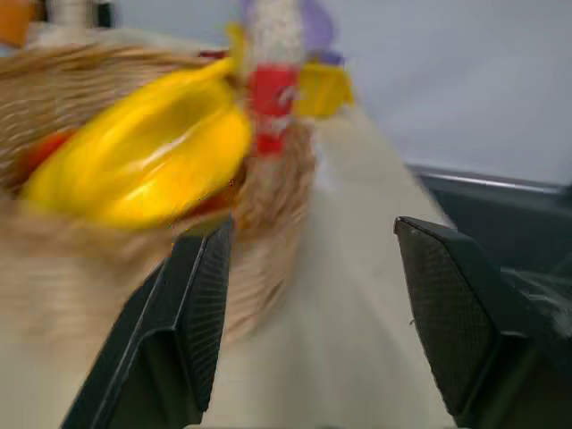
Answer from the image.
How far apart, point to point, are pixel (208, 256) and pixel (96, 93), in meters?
0.26 m.

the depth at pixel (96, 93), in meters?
0.28 m.

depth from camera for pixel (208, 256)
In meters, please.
0.08 m.

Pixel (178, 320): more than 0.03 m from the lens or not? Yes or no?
Yes.

